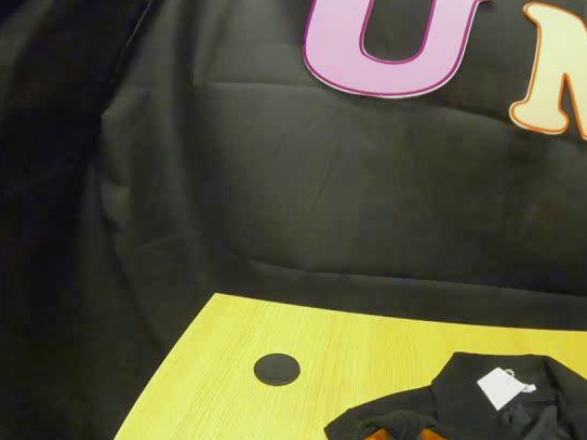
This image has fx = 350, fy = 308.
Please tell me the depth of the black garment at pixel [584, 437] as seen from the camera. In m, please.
Roughly 0.167 m.
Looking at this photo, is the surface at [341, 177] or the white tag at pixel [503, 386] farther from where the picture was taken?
The surface at [341, 177], by depth.
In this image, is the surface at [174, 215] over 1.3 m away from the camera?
No
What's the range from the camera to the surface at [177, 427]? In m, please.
That's 0.259 m.
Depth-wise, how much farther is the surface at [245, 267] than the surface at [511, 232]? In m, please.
0.180 m farther.
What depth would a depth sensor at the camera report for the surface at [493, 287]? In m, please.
Its depth is about 0.546 m.
